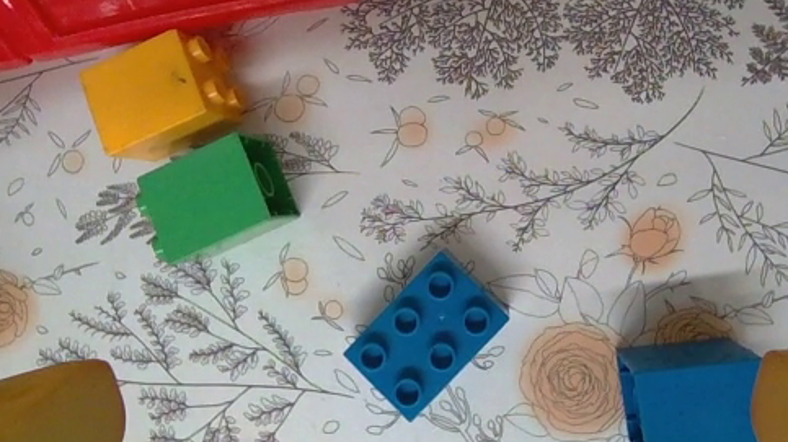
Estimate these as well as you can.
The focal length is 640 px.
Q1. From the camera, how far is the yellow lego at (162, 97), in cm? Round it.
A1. 21 cm

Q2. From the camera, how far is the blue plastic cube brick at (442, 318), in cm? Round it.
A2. 21 cm

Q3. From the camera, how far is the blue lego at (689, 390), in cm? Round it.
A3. 19 cm

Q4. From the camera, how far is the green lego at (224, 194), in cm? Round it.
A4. 21 cm

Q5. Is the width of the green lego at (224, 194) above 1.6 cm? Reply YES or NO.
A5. YES

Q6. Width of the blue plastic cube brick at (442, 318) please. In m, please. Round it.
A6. 0.03 m

